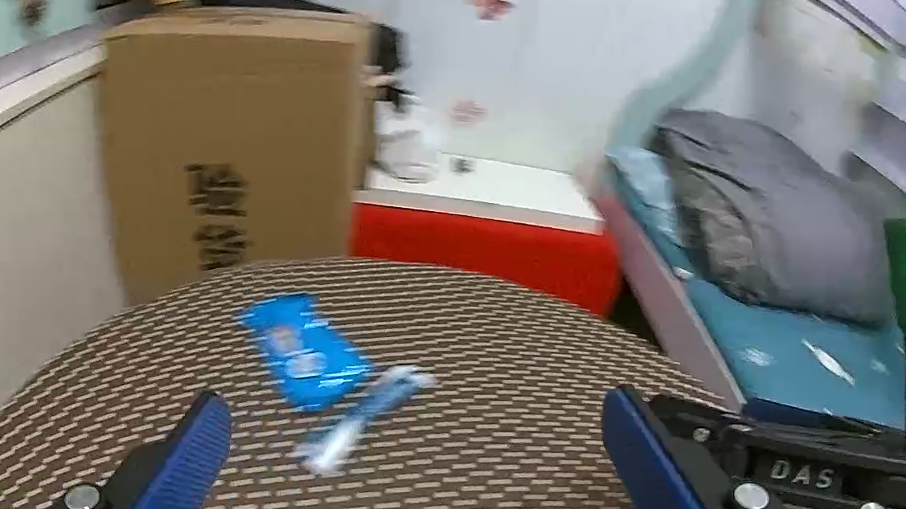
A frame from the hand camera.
What gripper opening do I need for the shiny blue snack bag at (313, 365) (inches)? No need to be exact. Answer: 2 inches.
How far off is the cardboard box at (229, 111) from whoever took this picture (inches)? No need to be exact. Answer: 28 inches.
